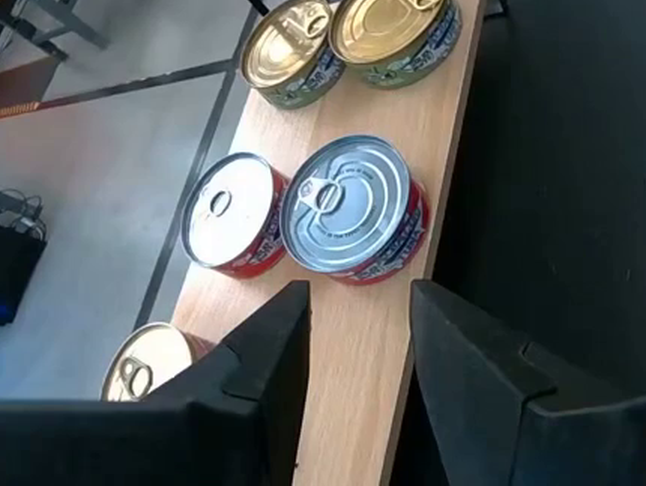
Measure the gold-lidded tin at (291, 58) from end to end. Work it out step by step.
Physical size ~ 7.7 cm
Edges: (258, 91), (332, 18)
Size in pixels = sqrt((332 - 258)**2 + (91 - 18)**2) = 104 px
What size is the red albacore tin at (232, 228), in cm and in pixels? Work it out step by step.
Physical size ~ 8.8 cm
Edges: (232, 276), (234, 154)
Size in pixels = sqrt((234 - 232)**2 + (276 - 154)**2) = 122 px
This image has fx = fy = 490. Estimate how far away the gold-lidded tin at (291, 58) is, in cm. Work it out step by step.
Distance = focal length * physical size / size in pixels = 490 * 7.7 / 104 = 36.3 cm
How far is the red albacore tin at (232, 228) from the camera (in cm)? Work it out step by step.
Distance = focal length * physical size / size in pixels = 490 * 8.8 / 122 = 35.3 cm
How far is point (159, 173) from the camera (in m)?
2.125
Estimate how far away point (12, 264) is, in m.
2.373
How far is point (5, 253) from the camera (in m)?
2.350
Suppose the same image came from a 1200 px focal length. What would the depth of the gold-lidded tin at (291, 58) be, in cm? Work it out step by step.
Distance = focal length * physical size / size in pixels = 1200 * 7.7 / 104 = 88.8 cm
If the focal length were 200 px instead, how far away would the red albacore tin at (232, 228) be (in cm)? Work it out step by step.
Distance = focal length * physical size / size in pixels = 200 * 8.8 / 122 = 14.4 cm
